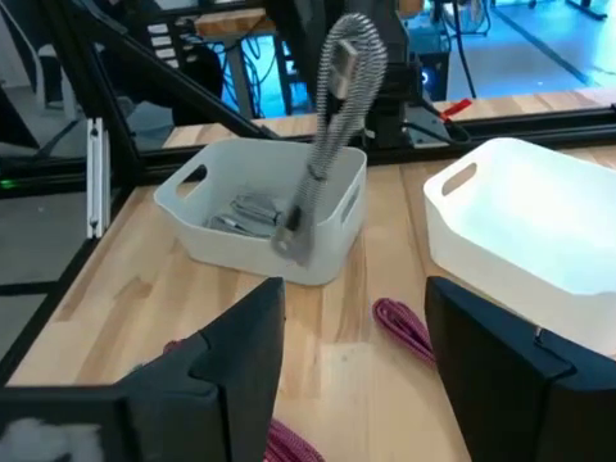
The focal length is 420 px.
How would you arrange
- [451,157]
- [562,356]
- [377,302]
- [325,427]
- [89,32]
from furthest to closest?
[451,157] → [89,32] → [377,302] → [325,427] → [562,356]

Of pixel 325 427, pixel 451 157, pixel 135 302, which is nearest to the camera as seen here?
pixel 325 427

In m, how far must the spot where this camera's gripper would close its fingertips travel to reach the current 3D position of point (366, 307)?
0.277

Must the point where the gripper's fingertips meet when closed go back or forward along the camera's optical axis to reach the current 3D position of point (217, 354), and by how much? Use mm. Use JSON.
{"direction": "back", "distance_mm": 42}

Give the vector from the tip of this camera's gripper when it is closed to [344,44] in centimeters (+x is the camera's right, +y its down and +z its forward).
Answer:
(0.3, -10.7, 8.9)

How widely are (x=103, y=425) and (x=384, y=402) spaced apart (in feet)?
0.989

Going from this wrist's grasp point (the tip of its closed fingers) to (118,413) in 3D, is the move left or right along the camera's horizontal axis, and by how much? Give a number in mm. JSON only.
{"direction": "left", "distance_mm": 31}

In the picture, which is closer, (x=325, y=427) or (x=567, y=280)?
(x=325, y=427)

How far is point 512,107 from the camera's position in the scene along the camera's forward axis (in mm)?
626

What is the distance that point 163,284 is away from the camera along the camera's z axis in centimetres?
43.7

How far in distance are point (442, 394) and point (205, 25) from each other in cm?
145.7

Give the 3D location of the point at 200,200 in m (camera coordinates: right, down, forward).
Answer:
(-0.123, -0.035, 0.487)

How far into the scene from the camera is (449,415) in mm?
292

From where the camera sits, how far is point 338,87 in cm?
20.0

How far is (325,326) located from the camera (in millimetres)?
368

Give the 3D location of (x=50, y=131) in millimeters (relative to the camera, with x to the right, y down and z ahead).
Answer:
(-1729, -670, 2857)

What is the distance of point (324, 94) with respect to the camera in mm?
205

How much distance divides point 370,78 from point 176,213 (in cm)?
30.9

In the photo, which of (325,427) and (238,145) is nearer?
(325,427)

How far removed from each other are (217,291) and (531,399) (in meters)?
0.376

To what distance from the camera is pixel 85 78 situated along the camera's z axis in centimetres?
50.2

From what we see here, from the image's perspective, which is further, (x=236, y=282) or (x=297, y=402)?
(x=236, y=282)

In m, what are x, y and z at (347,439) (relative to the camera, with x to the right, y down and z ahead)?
(0.028, 0.145, 0.290)

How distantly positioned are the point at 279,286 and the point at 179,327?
31.9 centimetres

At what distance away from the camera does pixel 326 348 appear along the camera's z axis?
1.149 feet

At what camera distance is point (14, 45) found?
2.802m

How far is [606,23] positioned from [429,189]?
4.153m
